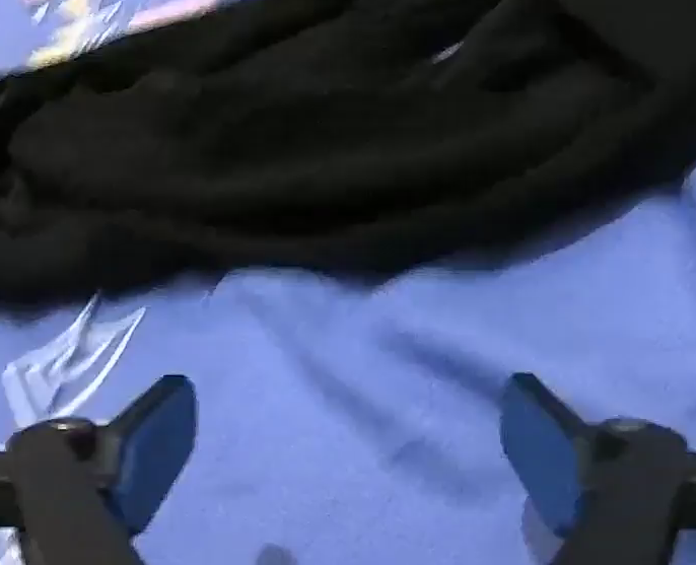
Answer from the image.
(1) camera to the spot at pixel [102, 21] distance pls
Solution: 60.1 cm
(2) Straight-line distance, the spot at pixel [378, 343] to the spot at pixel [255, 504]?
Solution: 7.5 cm
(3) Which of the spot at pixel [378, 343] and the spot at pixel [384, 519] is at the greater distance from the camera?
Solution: The spot at pixel [378, 343]
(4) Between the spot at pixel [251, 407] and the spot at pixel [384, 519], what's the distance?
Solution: 7.7 cm
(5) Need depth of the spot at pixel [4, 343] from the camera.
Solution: 37.5 cm
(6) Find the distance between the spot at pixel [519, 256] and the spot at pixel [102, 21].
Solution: 47.3 cm
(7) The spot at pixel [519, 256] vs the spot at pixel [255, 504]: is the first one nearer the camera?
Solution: No
